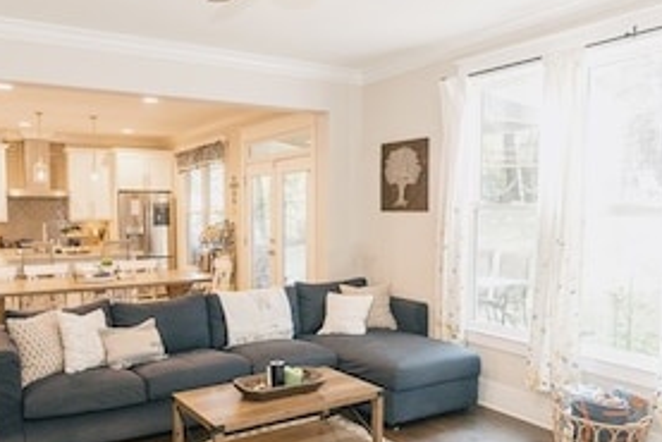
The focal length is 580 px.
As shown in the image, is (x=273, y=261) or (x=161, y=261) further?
(x=161, y=261)

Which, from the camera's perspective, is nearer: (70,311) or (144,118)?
(70,311)

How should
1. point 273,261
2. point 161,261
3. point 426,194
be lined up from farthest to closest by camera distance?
point 161,261, point 273,261, point 426,194

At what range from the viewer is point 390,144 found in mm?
5419

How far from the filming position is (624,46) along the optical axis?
3717 millimetres

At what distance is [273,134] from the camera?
6789 mm

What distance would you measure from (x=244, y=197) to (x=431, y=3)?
4.07m

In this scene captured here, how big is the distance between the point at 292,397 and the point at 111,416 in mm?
1191

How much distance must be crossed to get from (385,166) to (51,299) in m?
3.31

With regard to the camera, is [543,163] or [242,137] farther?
[242,137]

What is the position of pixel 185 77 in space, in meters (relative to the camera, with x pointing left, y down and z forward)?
(1.21, -1.14, 4.71)

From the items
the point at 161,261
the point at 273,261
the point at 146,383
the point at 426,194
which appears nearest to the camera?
the point at 146,383

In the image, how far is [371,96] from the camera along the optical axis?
5.67 meters

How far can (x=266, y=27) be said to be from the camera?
168 inches

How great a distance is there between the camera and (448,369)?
13.6ft

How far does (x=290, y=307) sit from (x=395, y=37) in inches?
89.6

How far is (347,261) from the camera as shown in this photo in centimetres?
574

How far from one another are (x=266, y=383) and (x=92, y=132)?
21.6 ft

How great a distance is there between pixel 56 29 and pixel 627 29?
3.72m

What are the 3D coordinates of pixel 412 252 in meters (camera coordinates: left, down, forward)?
(-0.68, 0.29, 5.23)

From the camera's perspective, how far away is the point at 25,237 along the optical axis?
823cm

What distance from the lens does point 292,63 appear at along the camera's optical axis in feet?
17.3

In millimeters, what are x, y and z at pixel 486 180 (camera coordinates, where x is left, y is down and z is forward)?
(-1180, -302, 4694)
